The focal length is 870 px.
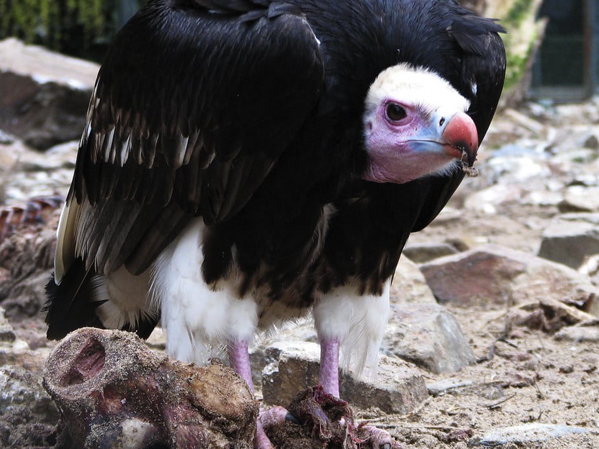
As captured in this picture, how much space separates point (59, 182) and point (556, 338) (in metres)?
5.12

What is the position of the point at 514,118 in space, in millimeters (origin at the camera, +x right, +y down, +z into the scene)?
(3161, -1561, 12753)

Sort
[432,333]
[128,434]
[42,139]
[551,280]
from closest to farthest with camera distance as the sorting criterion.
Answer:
1. [128,434]
2. [432,333]
3. [551,280]
4. [42,139]

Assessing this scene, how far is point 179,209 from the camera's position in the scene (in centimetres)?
313

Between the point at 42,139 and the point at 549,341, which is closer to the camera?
the point at 549,341

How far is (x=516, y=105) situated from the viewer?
14.7 m

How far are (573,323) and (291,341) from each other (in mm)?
1530

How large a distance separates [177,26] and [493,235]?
431 centimetres

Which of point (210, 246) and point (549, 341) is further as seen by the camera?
point (549, 341)

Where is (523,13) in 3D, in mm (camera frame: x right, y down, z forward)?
(3158, -2974, 12205)

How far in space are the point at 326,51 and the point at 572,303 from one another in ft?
8.35

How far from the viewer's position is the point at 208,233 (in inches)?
120

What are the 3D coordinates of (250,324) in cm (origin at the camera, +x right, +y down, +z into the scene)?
(-18, 36, 315)

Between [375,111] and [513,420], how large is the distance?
1.32m

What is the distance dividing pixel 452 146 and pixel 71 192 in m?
1.87

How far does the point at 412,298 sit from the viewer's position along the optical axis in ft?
15.3

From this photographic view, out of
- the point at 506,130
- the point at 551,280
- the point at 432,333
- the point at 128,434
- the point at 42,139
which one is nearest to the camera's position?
the point at 128,434

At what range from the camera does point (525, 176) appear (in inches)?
347

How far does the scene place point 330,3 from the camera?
2.87 metres

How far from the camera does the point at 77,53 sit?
13115mm

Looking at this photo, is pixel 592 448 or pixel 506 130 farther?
pixel 506 130

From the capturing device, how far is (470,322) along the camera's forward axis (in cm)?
479

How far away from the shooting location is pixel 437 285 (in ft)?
17.0
